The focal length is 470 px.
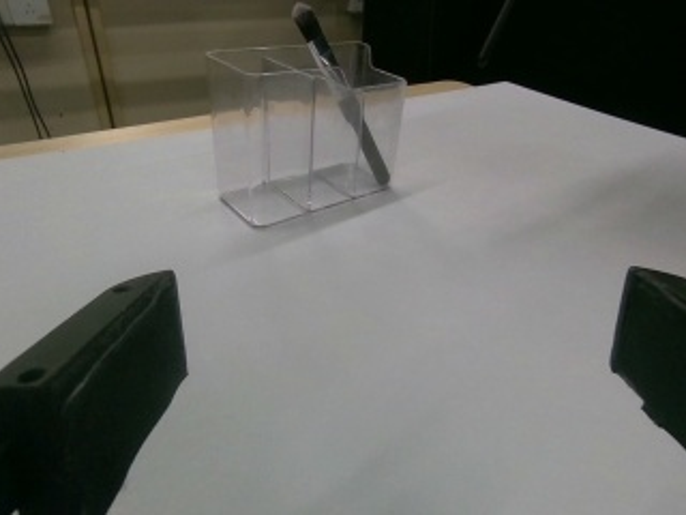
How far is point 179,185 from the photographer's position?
35.4cm

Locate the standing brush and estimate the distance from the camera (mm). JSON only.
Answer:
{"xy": [341, 89], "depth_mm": 295}

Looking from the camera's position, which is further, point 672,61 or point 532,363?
point 672,61

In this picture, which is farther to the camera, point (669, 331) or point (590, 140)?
point (590, 140)

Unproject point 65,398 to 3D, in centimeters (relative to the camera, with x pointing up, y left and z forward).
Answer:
(-1.8, 3.5, 5.9)

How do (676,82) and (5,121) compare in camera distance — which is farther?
(5,121)

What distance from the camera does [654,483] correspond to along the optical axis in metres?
0.18

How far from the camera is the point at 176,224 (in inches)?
12.19

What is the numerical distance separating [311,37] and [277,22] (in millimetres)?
1478

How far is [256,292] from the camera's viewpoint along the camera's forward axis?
25.9 cm

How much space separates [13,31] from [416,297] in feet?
4.52

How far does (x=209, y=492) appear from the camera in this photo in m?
0.17

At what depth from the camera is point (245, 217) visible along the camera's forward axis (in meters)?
0.32

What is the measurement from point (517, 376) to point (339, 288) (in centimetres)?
10.5

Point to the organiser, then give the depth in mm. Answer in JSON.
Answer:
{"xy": [307, 129], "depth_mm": 294}

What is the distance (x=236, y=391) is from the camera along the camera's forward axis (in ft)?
0.67

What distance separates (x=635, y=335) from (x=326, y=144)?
25.8 centimetres

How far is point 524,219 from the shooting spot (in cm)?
35.0

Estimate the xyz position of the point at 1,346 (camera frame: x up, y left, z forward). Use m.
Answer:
(-0.041, 0.157, 0.215)
